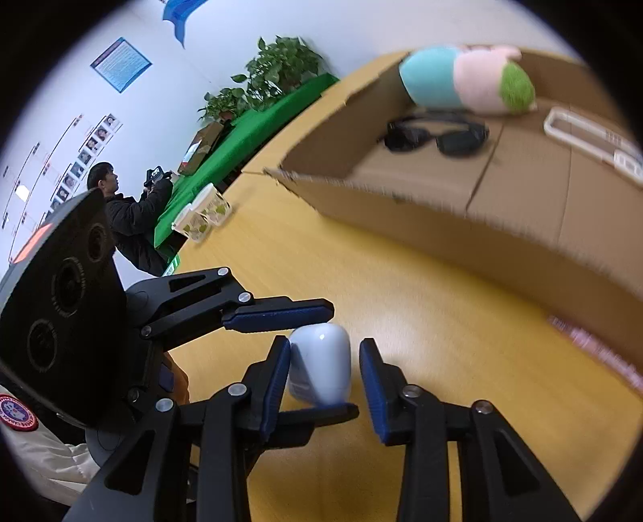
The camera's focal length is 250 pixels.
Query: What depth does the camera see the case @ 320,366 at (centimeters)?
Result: Roughly 10.0 cm
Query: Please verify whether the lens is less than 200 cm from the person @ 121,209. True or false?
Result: True
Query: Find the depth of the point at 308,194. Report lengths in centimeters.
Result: Roughly 23.4 cm
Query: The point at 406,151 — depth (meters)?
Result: Roughly 0.261 m
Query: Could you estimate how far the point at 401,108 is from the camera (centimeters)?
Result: Roughly 30.5 cm
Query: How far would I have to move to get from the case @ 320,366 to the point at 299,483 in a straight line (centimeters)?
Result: Roughly 13.4 cm
